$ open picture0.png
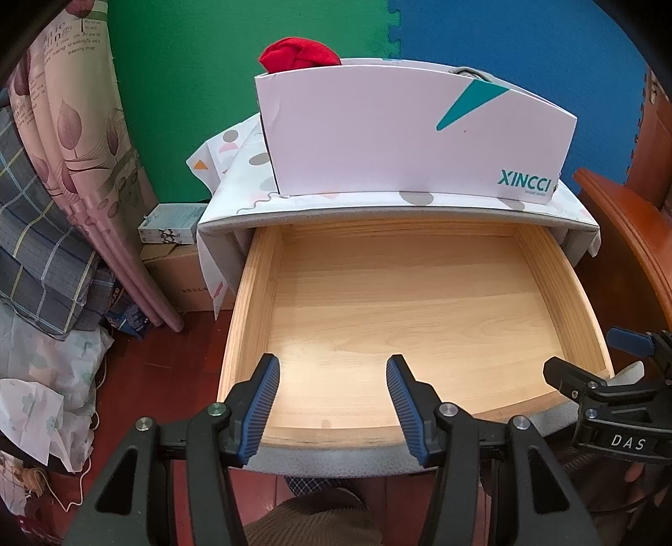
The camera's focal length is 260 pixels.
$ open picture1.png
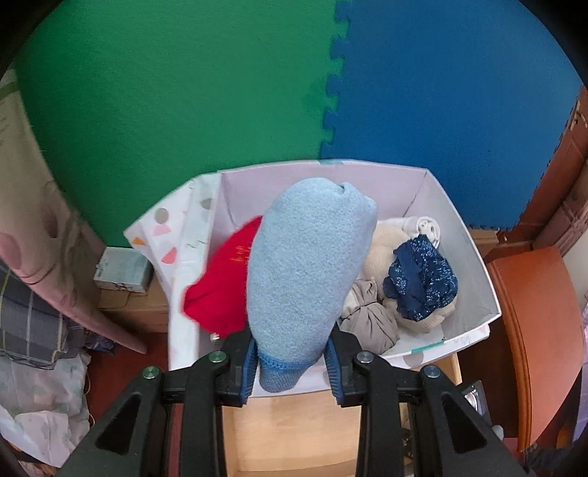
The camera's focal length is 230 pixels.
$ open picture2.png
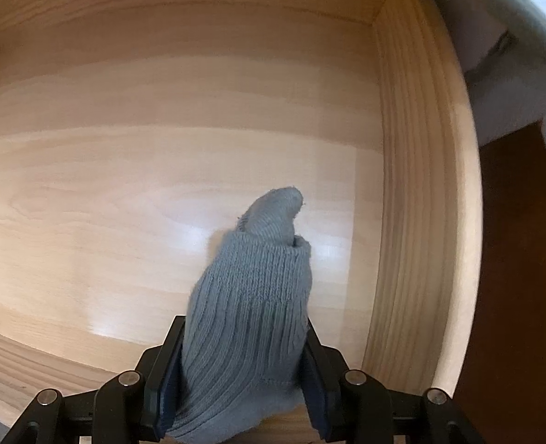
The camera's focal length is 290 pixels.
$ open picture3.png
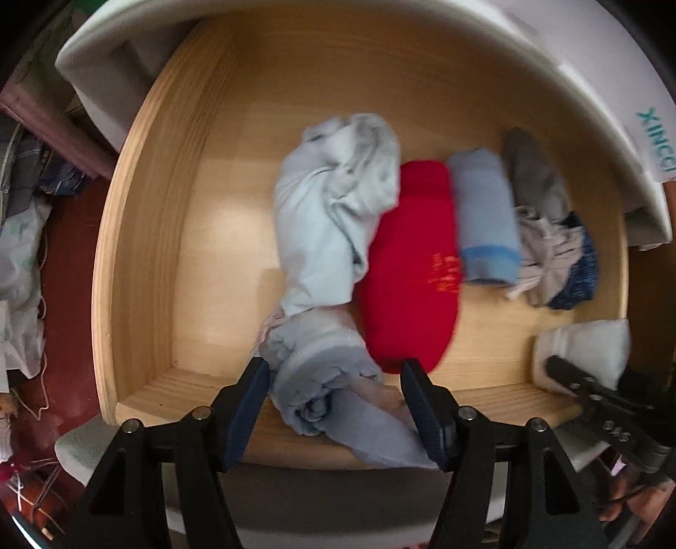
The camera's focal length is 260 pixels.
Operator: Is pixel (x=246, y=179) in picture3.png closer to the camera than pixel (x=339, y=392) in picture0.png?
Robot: yes
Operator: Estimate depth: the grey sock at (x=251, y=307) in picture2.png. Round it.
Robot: 0.09 m
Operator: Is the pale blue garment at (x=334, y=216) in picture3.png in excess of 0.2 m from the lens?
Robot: no
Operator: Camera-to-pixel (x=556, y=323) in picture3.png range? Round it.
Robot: 0.20 m
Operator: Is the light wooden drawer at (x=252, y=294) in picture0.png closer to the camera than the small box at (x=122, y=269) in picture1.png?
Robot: yes
